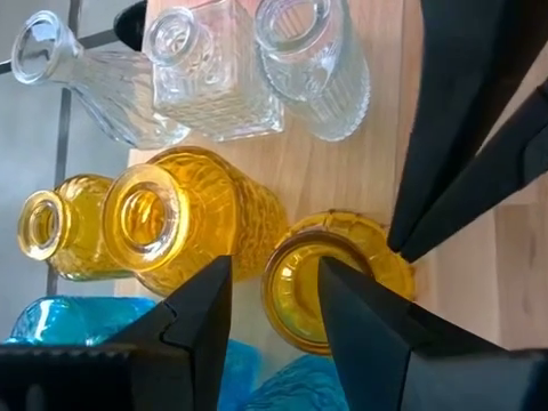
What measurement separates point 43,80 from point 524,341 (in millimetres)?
374

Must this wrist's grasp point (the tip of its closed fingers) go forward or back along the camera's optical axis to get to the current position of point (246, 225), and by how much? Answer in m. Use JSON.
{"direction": "forward", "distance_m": 0.057}

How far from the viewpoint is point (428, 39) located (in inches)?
3.33

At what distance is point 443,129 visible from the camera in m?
0.089

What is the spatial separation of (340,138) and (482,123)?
13.0 cm

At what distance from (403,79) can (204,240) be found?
14.8cm

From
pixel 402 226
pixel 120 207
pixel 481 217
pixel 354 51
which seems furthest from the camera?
pixel 481 217

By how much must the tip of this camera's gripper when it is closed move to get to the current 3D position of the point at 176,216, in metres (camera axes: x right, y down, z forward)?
(-0.040, -0.016, 0.033)

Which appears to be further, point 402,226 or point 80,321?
point 80,321

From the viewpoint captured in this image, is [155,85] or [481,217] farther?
[481,217]

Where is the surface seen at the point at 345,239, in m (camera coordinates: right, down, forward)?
(0.020, 0.010, 0.108)

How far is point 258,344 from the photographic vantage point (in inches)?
8.85

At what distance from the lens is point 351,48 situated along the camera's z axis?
175mm

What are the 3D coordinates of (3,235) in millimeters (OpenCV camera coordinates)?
(-1419, 159, 1828)

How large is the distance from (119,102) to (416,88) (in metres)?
0.168

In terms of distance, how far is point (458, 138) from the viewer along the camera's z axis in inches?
3.50

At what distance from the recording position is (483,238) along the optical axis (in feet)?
1.049

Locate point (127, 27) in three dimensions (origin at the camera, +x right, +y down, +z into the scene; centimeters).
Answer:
(-19.0, -23.0, 46.5)

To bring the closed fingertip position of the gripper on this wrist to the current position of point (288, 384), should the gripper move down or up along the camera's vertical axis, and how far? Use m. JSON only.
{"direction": "down", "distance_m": 0.064}

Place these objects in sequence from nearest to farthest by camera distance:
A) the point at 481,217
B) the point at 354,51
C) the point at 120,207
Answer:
1. the point at 120,207
2. the point at 354,51
3. the point at 481,217

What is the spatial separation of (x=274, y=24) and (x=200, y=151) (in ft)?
0.212

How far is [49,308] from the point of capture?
191 millimetres

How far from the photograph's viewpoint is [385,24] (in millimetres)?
222

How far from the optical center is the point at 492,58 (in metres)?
0.079

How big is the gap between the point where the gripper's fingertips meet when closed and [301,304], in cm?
1.3

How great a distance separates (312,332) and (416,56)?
0.173 meters
